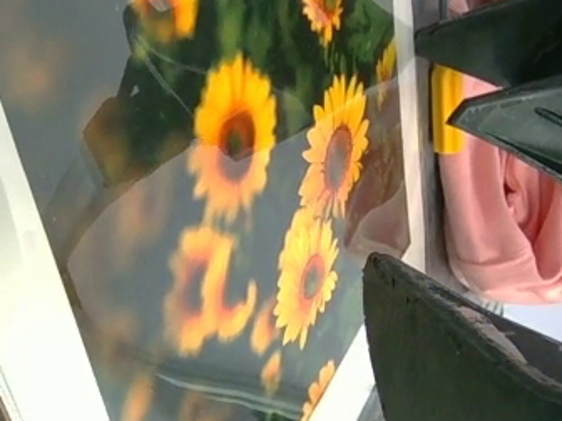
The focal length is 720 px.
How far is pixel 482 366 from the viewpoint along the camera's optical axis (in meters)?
0.099

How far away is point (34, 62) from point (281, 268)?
157 millimetres

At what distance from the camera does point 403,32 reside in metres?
0.389

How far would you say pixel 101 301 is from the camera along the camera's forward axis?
0.191 m

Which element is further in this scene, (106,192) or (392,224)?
(392,224)

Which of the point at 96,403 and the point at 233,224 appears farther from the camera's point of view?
the point at 233,224

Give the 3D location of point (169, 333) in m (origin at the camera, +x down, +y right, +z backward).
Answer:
(0.038, -0.035, -0.225)

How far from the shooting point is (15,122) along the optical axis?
155 millimetres

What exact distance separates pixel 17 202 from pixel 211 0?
0.096m

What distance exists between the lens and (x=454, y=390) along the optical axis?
0.108 m

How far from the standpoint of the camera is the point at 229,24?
23.2 cm

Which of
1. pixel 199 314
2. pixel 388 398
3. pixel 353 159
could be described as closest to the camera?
pixel 388 398

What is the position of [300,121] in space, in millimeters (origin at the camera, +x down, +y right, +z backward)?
(-35, 7, -290)

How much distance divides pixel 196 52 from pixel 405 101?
0.211 metres

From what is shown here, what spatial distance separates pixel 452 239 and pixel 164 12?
361 mm

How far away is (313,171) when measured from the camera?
307 mm

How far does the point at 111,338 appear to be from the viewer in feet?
0.649

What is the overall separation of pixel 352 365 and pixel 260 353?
11.0 cm

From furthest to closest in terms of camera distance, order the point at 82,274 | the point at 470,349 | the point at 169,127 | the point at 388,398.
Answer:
the point at 169,127 > the point at 82,274 > the point at 388,398 > the point at 470,349

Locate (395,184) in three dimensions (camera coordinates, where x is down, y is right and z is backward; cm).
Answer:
(-1.4, 6.0, -40.9)

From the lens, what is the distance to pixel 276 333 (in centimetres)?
29.6

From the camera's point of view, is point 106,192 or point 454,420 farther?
point 106,192
